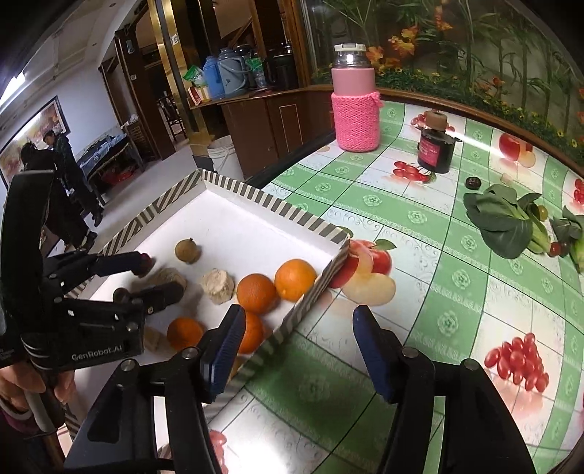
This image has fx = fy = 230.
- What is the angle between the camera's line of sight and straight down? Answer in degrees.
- 45 degrees
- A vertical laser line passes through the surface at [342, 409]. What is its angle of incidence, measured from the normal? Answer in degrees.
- 0 degrees
